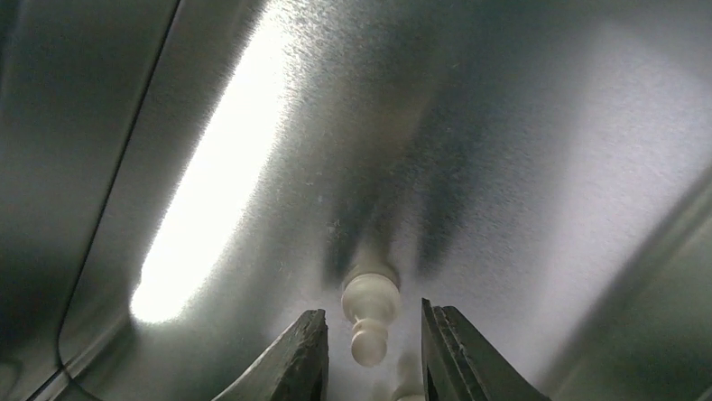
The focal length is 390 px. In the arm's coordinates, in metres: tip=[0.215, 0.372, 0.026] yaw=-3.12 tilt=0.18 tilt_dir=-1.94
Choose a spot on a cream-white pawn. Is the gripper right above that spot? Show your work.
Cream-white pawn: pixel (370, 310)
Where the gripper would land: (383, 330)
Offset right in the image ≈ -0.003 m
Offset up in the image ≈ 0.006 m
Image right, in the arm's axes = (cos(yaw), sin(yaw)) = (cos(-3.12), sin(-3.12)) = (-1.000, -0.022)
Image up, in the arm's axes = (-sin(yaw), cos(yaw)) = (0.022, -1.000)
Move = offset right · image right + offset up · image up = -0.003 · (-1.000, -0.022) + 0.006 · (0.022, -1.000) = (0.003, -0.006) m
New position = tip + move = (0.215, 0.372) + (0.003, -0.006) = (0.218, 0.366) m
Length of the move = √(0.003² + (-0.006)²) = 0.007 m
Lined up (within 0.02 m)? 0.007 < 0.02, so yes
